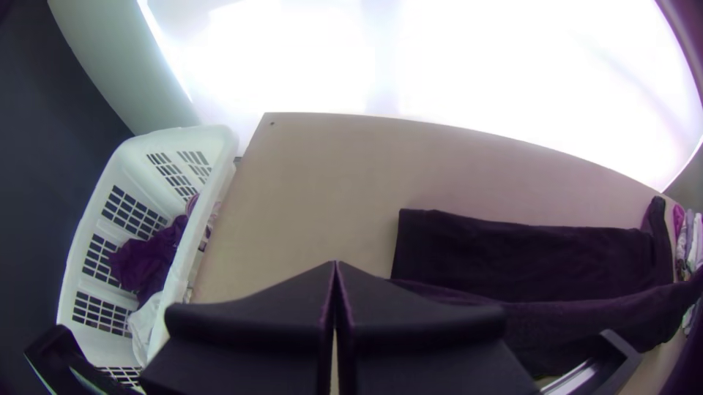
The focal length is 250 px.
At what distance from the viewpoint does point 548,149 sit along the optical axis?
28.3cm

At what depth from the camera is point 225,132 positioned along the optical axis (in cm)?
33.2

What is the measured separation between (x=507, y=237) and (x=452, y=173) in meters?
0.103

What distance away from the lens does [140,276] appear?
0.446 m

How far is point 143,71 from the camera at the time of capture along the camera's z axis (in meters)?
0.561

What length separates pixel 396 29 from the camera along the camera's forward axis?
1.308 ft

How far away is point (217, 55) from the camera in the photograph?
507 mm

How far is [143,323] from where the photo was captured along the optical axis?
39.0 centimetres

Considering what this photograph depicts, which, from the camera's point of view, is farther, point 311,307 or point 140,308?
point 140,308

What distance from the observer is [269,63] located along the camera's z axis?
0.518 m

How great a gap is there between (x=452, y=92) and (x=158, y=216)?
79.2 cm

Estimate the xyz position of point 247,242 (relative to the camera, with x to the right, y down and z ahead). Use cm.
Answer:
(-9.8, 4.5, 27.3)

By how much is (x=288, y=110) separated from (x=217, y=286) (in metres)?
0.522

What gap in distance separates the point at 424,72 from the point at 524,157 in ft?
0.976

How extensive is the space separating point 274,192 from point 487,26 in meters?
0.496

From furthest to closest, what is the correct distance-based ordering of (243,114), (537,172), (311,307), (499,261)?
1. (243,114)
2. (537,172)
3. (499,261)
4. (311,307)

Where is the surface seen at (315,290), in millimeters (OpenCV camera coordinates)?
(-5, 24, 67)

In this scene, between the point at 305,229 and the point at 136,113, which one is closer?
the point at 305,229

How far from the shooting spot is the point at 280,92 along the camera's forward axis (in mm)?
595

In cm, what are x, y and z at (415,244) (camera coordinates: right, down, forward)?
(8.1, 4.2, 23.8)

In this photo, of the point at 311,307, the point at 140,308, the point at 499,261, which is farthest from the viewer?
the point at 140,308

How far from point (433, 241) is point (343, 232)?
0.095 meters

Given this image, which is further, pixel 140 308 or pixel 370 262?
pixel 140 308
